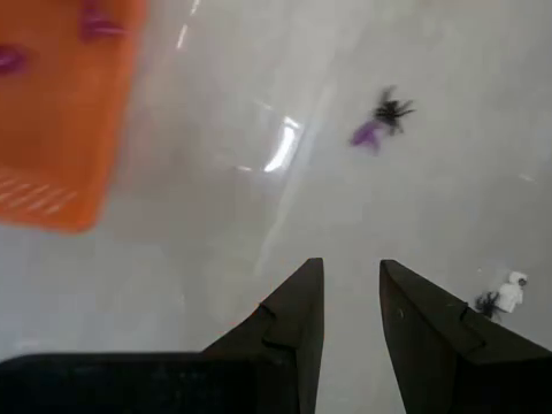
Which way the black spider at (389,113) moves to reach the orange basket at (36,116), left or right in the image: left.
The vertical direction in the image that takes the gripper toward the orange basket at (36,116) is up.
